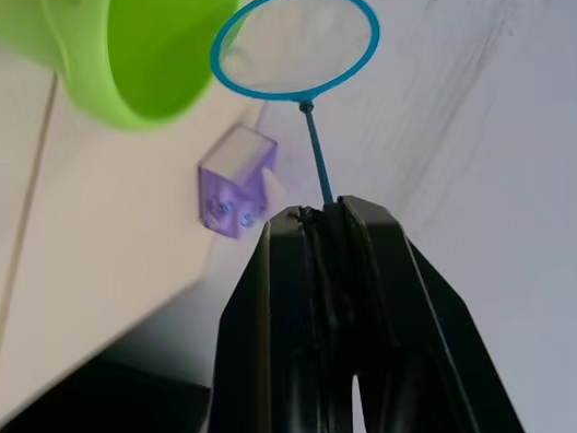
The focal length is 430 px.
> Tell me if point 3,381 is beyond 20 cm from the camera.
yes
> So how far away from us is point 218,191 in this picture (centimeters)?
The camera is 52.1 cm from point 218,191.
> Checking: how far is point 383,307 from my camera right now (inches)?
It's about 2.5 in away.
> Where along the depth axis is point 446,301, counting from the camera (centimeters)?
The camera is 6.5 cm from point 446,301.
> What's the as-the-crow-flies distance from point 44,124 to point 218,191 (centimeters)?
Just about 28.3 cm.
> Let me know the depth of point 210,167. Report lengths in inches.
Estimated at 20.1 in.
